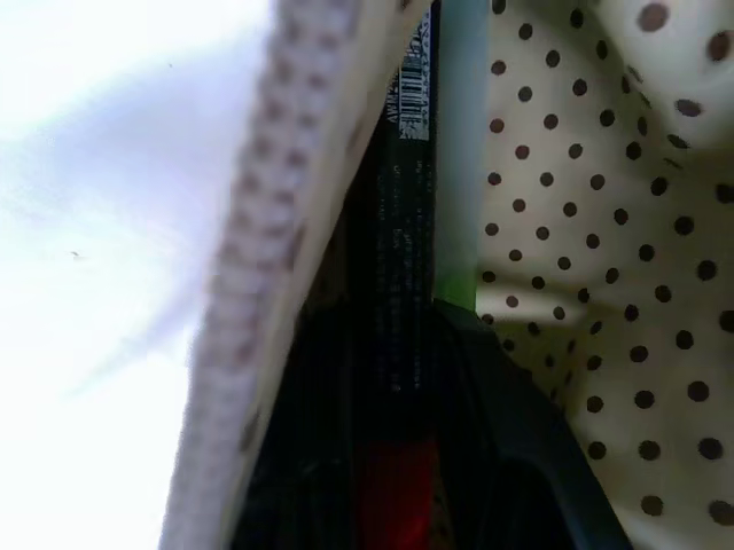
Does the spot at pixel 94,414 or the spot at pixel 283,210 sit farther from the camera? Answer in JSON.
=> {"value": "spot at pixel 94,414"}
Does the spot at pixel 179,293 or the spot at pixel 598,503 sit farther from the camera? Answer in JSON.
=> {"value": "spot at pixel 179,293"}
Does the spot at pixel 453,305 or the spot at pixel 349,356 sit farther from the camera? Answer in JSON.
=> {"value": "spot at pixel 453,305"}
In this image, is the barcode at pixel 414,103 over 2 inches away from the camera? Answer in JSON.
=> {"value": true}
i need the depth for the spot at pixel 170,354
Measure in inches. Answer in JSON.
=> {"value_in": 3.2}
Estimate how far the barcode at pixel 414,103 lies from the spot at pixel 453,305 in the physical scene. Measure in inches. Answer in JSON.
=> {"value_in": 1.6}
